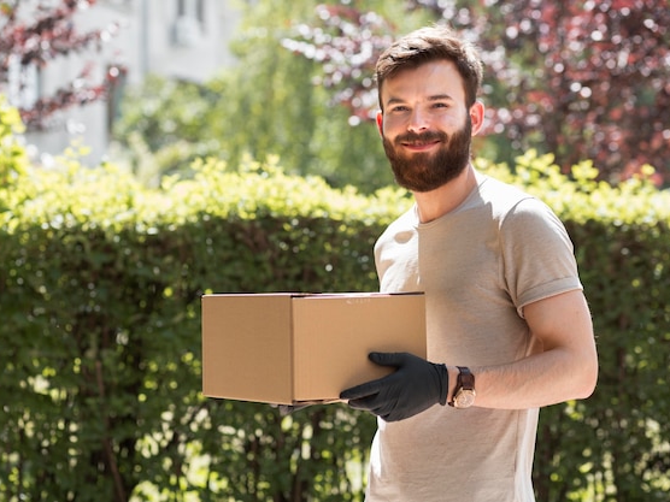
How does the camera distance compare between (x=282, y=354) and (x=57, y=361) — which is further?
(x=57, y=361)

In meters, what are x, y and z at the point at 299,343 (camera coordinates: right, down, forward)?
(-0.07, 0.18, 2.09)

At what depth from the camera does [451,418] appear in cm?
237

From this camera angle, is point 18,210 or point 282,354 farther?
point 18,210

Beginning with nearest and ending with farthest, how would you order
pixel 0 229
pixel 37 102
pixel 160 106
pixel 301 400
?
pixel 301 400 < pixel 0 229 < pixel 37 102 < pixel 160 106

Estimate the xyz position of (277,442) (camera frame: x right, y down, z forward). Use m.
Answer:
(-0.25, 0.82, 4.63)

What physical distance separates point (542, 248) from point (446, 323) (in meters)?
0.29

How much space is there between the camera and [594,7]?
7.38 meters

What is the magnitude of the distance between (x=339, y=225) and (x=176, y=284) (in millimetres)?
721

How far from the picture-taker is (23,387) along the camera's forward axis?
453cm

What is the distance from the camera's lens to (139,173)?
65.0ft

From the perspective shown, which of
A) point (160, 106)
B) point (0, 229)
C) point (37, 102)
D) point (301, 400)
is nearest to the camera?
point (301, 400)

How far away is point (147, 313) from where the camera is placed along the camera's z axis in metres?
4.56

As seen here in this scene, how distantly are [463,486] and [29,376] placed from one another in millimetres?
2666

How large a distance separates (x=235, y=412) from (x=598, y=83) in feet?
13.8

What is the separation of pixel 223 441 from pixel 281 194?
1.08 metres

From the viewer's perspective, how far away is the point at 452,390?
6.99 ft

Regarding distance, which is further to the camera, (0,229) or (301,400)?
(0,229)

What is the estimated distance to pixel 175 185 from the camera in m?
4.68

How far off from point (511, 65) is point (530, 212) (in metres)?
6.91

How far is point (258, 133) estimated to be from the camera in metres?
18.1

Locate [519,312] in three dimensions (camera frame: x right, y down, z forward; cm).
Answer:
(39, 13, 226)

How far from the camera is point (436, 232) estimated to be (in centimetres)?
242
